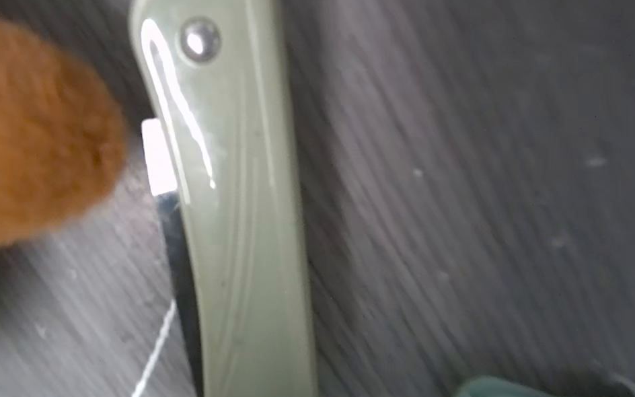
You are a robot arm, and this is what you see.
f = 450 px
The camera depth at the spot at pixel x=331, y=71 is 0.087 m.
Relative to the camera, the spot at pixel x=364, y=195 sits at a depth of 0.094 m.
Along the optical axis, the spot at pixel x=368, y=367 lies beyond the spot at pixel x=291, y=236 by 0.028 m.
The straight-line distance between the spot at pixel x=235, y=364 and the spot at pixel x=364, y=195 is 0.040 m.
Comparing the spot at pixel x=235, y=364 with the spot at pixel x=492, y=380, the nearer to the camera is the spot at pixel x=235, y=364.
